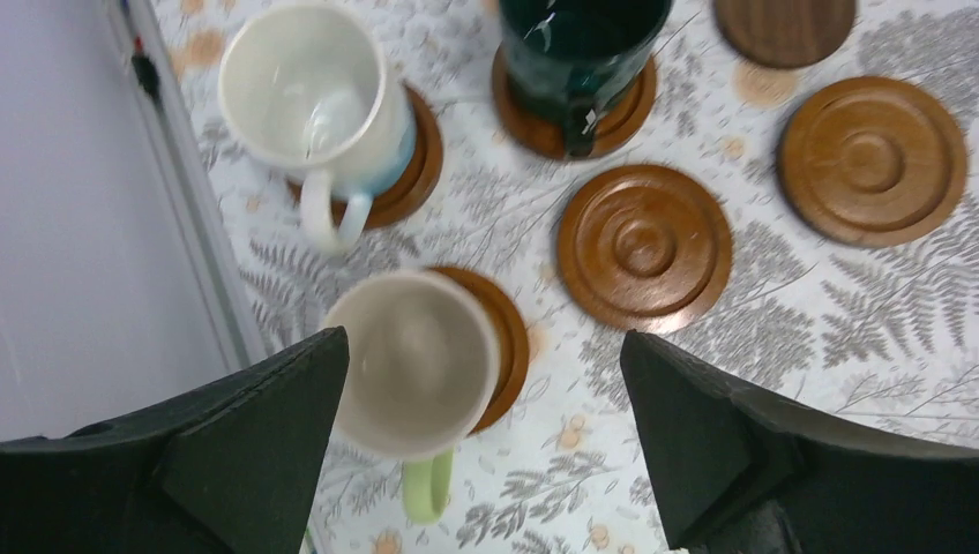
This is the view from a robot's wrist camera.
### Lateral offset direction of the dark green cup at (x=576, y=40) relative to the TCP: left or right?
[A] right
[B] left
A

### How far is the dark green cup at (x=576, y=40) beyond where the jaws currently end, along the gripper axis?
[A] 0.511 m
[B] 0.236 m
B

